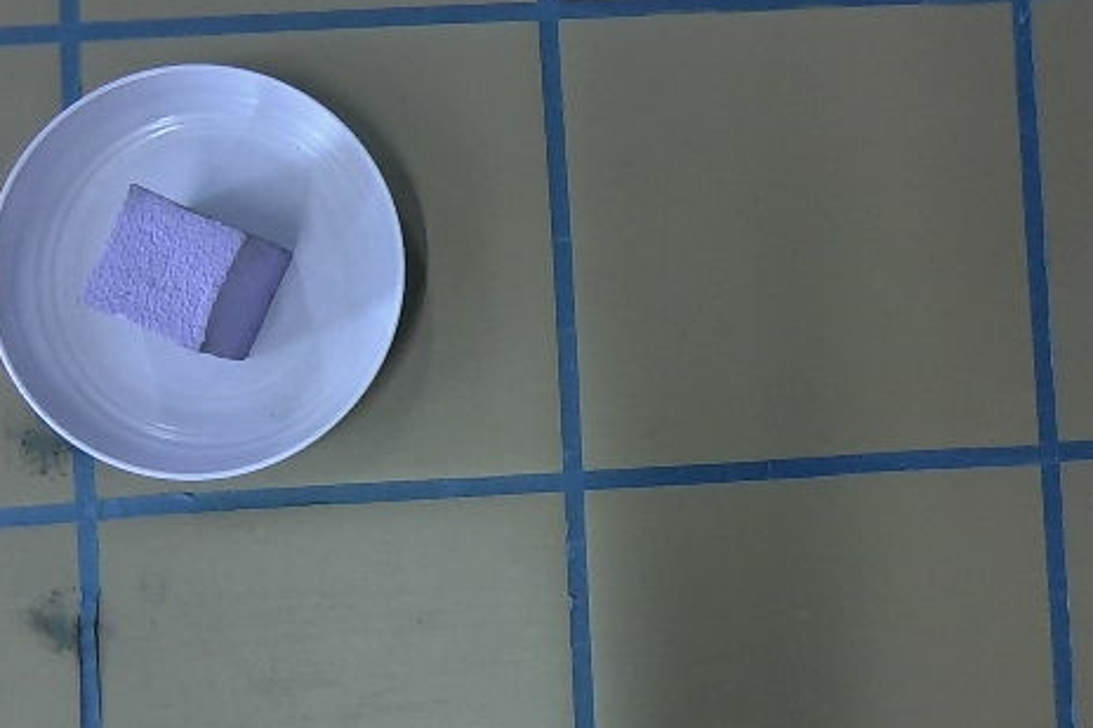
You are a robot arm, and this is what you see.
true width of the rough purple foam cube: 0.053 m
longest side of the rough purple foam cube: 0.077 m
